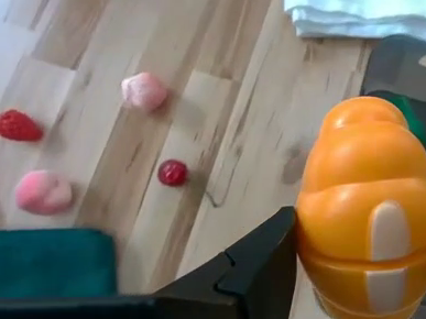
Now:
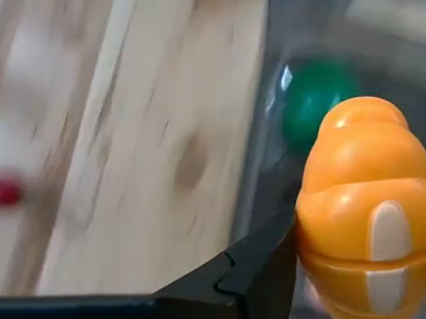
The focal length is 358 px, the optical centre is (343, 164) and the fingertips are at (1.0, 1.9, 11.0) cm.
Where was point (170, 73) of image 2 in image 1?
[285, 101]
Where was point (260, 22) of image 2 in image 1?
[350, 71]
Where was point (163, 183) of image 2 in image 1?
[274, 177]
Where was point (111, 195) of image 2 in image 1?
[239, 184]
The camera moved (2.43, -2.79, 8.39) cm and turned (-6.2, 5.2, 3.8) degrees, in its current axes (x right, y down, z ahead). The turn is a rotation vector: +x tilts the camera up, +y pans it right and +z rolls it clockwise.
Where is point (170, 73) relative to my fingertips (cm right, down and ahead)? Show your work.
Same point in image 1: (285, 101)
Lens distortion: small
Corrected for the turn = (285, 101) rotated by (6.2, -5.2, -3.8) degrees = (244, 64)
Shift in x = 244 − 170 = 74 px
Pixels from centre = 244 − 343 = -99 px
Depth = (focal length × move right − pixels from centre × move ahead) ÷ shift = (358 × 2.43 − (-99) × 8.39) ÷ 74 = (869.94 − (-830.61)) ÷ 74 = 1700.55 ÷ 74 = 23.0 cm
Right of the camera = (x − centre x) × depth ÷ focal length = (170 − 343) × 23.0 ÷ 358 = -11.1 cm
Down from the camera = (y − centre y) × depth ÷ focal length = (73 − 164) × 23.0 ÷ 358 = -5.8 cm
Offset = (right, down, depth) − fingertips = (-11.1, -5.8, 23.0) − (1.0, 1.9, 11.0) = (-12.1, -7.7, 12.0) cm
Between the fingers? no
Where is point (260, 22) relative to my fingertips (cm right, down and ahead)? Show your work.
Same point in image 1: (350, 71)
Lens distortion: small
Corrected for the turn = (350, 71) rotated by (6.2, -5.2, -3.8) degrees = (309, 29)
Shift in x = 309 − 260 = 49 px
Pixels from centre = 309 − 343 = -34 px
Depth = (focal length × move right − pixels from centre × move ahead) ÷ shift = (358 × 2.43 − (-34) × 8.39) ÷ 49 = (869.94 − (-285.26)) ÷ 49 = 1155.2 ÷ 49 = 23.6 cm
Right of the camera = (x − centre x) × depth ÷ focal length = (260 − 343) × 23.6 ÷ 358 = -5.5 cm
Down from the camera = (y − centre y) × depth ÷ focal length = (22 − 164) × 23.6 ÷ 358 = -9.4 cm
Offset = (right, down, depth) − fingertips = (-5.5, -9.4, 23.6) − (1.0, 1.9, 11.0) = (-6.5, -11.3, 12.6) cm
Between the fingers? no
